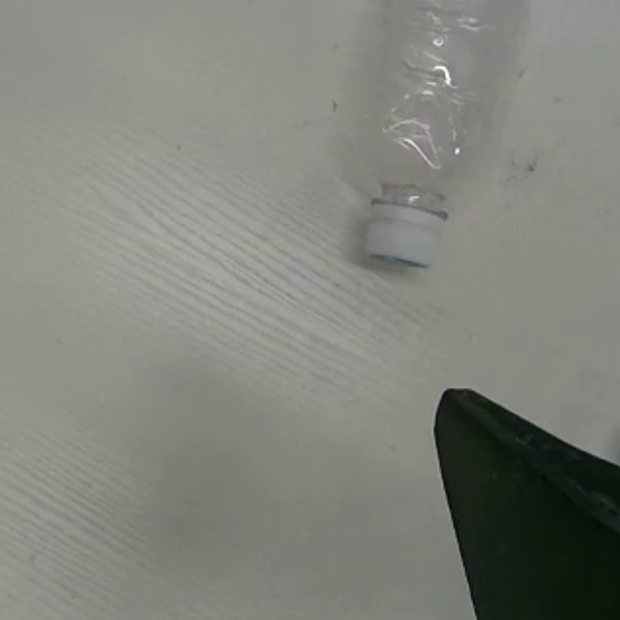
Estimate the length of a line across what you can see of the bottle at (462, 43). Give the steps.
Actual size ≈ 6.1 cm
Edges: (388, 27), (516, 55)
Apparent size = √((516 - 388)² + (55 - 27)²) = 131 px
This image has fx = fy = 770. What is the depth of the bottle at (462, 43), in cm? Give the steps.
Depth = focal length · actual size / apparent size = 770 · 6.1 / 131 = 35.9 cm
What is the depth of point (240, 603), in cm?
33.9
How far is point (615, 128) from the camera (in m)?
0.354
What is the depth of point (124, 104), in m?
0.345
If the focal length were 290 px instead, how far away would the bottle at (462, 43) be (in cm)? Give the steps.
Depth = focal length · actual size / apparent size = 290 · 6.1 / 131 = 13.5 cm
